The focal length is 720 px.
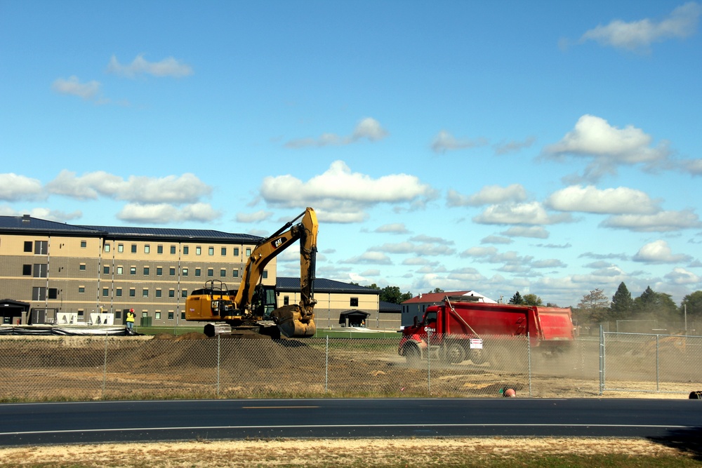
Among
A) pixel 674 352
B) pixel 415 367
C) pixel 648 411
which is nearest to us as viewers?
pixel 648 411

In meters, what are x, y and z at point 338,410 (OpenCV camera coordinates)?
(-0.36, 4.91, 19.97)

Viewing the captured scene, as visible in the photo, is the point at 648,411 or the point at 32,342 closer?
the point at 648,411

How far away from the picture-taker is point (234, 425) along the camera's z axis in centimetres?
1702

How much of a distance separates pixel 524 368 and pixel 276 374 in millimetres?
11831

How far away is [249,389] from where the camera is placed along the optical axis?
24516mm

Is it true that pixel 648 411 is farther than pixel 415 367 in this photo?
No

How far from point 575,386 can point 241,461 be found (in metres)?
17.8

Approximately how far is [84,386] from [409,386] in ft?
38.3

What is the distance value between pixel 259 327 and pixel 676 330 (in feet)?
130

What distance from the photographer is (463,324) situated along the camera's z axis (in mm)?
36281

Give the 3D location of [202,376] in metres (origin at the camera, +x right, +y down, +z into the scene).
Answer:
(-6.06, 5.82, 29.36)

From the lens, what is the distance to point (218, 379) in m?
23.3

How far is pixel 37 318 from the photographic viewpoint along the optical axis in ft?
258

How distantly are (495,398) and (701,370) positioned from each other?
1786 cm

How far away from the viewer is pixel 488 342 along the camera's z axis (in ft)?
113

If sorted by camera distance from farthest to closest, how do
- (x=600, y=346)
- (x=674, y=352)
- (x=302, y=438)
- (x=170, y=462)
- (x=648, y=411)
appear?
(x=674, y=352)
(x=600, y=346)
(x=648, y=411)
(x=302, y=438)
(x=170, y=462)

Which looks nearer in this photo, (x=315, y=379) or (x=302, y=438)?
(x=302, y=438)

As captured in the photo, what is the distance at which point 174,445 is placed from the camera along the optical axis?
14352 mm

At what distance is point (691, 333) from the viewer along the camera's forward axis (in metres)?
57.0

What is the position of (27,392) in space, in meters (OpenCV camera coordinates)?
(-10.66, 5.23, 23.72)

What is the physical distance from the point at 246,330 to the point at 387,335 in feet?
120

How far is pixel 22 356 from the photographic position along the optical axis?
36.4 metres
